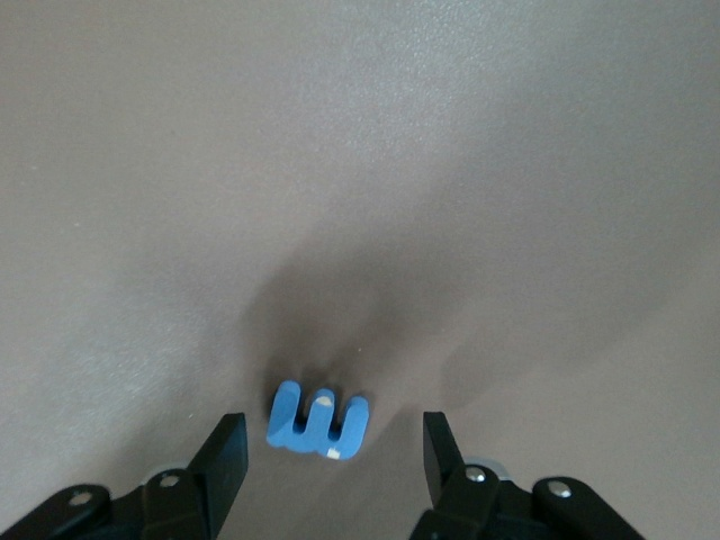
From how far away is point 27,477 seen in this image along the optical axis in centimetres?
17.4

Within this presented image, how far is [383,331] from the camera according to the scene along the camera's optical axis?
16.9 cm

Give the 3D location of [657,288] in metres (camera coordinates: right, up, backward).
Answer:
(0.116, -0.007, -0.170)

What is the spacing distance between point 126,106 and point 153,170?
0.077 ft

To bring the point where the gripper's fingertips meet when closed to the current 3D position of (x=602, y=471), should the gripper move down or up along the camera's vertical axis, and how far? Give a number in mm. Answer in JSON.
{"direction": "down", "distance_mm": 25}

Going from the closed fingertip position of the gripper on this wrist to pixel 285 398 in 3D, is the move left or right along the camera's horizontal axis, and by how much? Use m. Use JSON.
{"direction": "left", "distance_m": 0.018}

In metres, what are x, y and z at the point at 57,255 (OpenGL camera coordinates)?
(-0.113, 0.006, -0.160)

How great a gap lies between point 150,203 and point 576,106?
0.160 meters

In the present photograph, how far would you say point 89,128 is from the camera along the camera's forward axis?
0.153 meters

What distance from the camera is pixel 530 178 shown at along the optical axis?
6.36 inches

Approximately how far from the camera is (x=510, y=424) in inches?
6.98

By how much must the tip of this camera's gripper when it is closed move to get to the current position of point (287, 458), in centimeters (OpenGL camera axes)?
(-2.0, -1.6, -1.3)

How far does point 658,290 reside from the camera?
0.170m

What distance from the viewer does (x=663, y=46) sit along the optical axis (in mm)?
155

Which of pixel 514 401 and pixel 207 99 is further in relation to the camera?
pixel 514 401

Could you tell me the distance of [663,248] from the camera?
0.549 ft

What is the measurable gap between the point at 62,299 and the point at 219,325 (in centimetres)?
6.0

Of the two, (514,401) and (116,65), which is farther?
(514,401)

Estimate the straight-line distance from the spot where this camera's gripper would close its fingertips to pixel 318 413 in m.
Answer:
0.008

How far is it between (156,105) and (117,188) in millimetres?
33

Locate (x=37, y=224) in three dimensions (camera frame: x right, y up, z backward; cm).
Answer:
(-11.9, 1.7, -15.8)

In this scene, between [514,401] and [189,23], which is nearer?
[189,23]

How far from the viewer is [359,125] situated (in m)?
0.156

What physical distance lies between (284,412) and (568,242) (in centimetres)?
12.6

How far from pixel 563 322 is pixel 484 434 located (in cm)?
5.6
